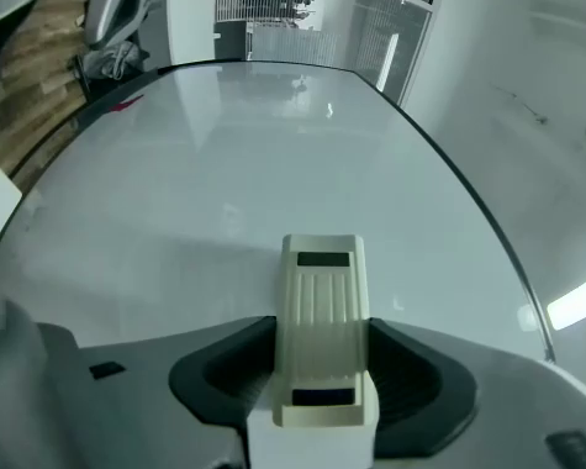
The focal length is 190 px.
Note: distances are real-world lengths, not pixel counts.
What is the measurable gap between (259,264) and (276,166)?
124 mm

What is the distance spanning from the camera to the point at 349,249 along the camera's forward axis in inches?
4.12

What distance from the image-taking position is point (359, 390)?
0.07 metres

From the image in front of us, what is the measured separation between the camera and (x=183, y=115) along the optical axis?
0.31 metres

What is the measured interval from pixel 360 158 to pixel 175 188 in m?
0.23

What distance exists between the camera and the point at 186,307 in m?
0.12

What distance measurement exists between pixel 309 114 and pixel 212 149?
194 millimetres

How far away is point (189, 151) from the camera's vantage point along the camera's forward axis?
23.2 cm

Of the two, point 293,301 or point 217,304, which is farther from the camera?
point 217,304

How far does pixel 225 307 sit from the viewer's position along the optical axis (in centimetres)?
12.2

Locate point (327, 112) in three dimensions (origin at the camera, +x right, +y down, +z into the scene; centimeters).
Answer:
(6.1, -24.0, 32.3)

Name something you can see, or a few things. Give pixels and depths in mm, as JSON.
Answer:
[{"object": "whiteboard", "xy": [202, 188], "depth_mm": 189}, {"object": "eraser", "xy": [323, 331], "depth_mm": 89}]

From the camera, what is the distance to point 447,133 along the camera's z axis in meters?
1.43

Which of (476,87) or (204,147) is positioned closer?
(204,147)

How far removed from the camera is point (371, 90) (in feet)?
1.64

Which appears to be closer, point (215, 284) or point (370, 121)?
point (215, 284)

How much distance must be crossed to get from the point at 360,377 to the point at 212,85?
66.2 cm

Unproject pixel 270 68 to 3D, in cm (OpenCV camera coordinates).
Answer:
(-11.5, -65.4, 60.2)
